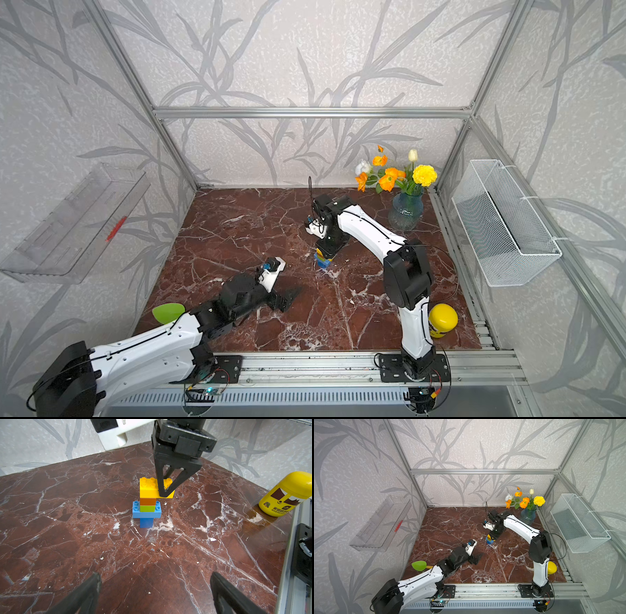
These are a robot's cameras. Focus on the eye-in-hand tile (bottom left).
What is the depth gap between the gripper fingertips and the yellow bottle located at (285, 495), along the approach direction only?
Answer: It's 23.9 cm.
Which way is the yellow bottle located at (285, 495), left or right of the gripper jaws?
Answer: Right, I think.
